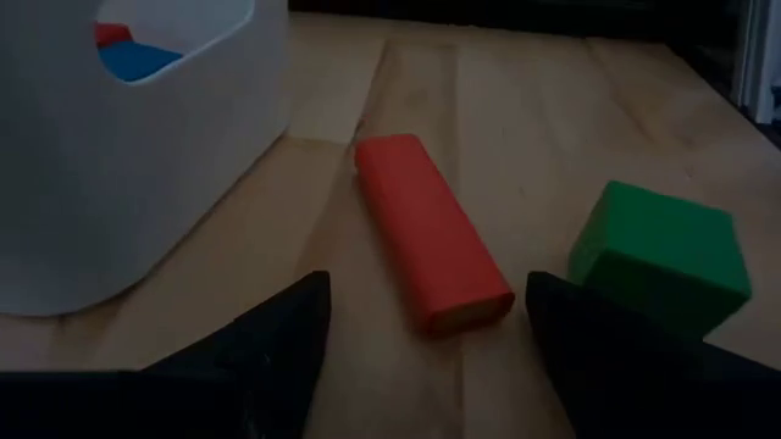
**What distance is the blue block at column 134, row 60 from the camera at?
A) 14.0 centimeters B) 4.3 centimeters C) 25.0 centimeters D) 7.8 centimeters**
A

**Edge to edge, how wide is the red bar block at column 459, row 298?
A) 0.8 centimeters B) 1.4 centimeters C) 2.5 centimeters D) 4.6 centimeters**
C

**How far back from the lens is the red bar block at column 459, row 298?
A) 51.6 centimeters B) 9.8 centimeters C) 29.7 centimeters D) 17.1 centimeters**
B

